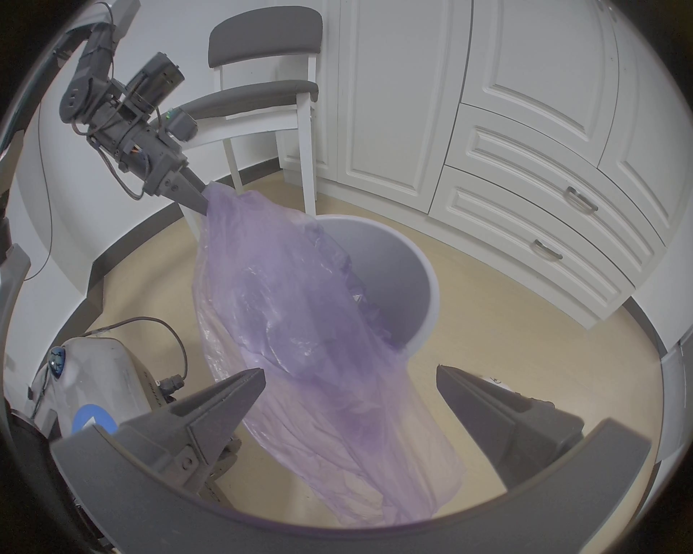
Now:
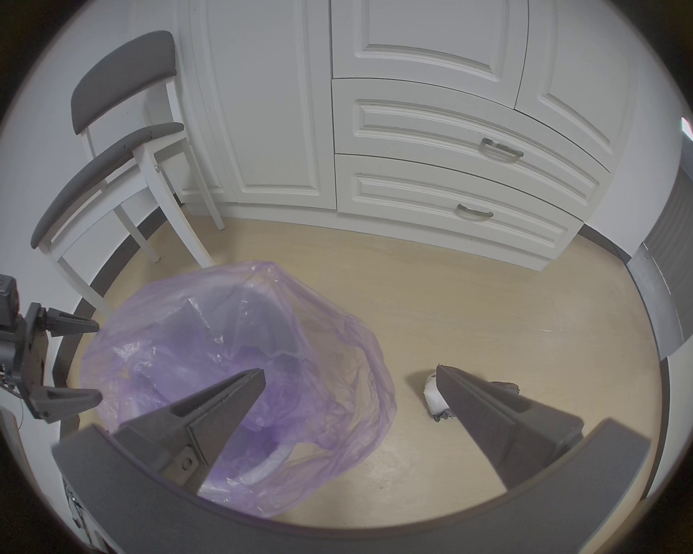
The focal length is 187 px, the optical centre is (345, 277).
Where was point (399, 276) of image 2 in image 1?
[469, 288]
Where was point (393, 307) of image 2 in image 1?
[459, 311]
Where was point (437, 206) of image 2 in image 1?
[517, 236]
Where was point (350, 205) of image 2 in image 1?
[441, 213]
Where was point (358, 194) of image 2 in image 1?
[452, 206]
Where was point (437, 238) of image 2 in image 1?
[508, 267]
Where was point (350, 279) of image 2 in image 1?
hidden
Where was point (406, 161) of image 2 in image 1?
[502, 188]
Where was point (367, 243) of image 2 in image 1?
[445, 252]
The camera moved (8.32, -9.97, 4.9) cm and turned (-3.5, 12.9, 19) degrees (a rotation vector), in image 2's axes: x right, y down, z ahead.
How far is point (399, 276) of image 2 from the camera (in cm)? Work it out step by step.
In image 1: (469, 288)
Lens distortion: too large to triangulate
Depth by eye ≈ 51.7 cm
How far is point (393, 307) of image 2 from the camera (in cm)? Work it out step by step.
In image 1: (459, 311)
Lens distortion: too large to triangulate
Depth by eye ≈ 45.7 cm
